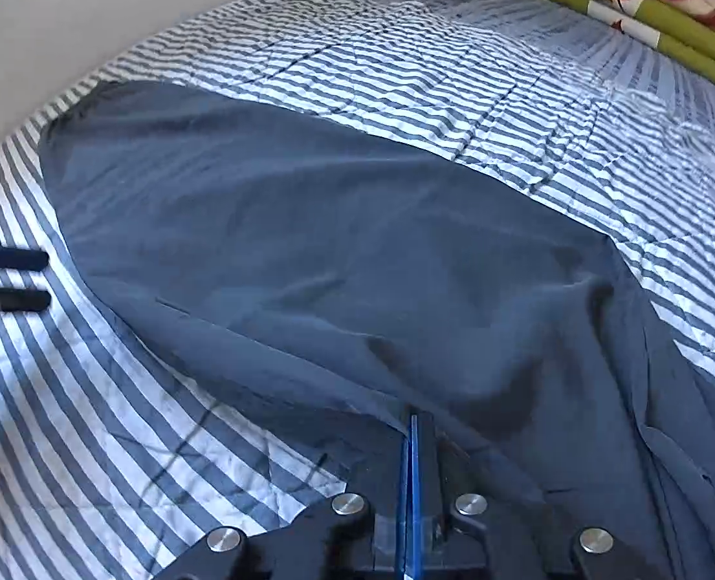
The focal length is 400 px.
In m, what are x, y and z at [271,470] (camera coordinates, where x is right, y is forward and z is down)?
(-0.040, 0.163, 0.080)

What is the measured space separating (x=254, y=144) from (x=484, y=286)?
209 mm

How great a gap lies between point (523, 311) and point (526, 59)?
44.5cm

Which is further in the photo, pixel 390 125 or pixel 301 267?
pixel 390 125

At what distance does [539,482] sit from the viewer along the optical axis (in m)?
0.148

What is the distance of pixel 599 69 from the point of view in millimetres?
476

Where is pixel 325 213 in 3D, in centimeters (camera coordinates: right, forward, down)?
(-2.1, 24.9, -4.8)

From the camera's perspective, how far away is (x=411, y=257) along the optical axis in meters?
0.222

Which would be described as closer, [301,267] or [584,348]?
[584,348]

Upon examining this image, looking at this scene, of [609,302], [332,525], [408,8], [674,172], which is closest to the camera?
[332,525]

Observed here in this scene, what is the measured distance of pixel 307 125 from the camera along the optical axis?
0.306m

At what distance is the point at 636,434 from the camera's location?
151mm

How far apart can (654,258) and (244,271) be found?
0.936ft

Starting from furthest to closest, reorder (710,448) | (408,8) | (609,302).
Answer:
(408,8) > (609,302) > (710,448)

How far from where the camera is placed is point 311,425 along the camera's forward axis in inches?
6.39

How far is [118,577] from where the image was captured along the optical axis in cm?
13.0

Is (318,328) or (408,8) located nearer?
(318,328)

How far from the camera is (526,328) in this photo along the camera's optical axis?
7.35 inches

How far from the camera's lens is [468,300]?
20.4 cm

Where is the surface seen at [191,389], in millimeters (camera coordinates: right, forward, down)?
(-86, 186, 49)

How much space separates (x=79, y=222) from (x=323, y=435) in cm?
26.4

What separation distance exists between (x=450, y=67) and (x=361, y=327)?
37.2 centimetres

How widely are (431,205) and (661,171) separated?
276 millimetres
